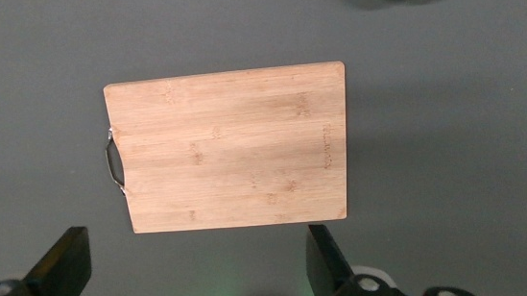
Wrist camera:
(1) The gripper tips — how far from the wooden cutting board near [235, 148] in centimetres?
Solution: Roughly 37.2 centimetres.
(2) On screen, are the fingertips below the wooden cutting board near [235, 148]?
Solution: Yes.
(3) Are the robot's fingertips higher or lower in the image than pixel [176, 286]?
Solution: Higher.
